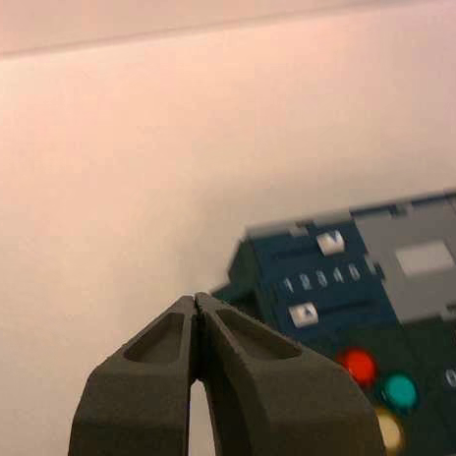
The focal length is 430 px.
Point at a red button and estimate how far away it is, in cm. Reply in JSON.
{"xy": [354, 359], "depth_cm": 32.7}
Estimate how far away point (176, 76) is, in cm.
57.7
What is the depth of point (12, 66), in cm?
58.0
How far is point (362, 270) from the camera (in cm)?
36.8
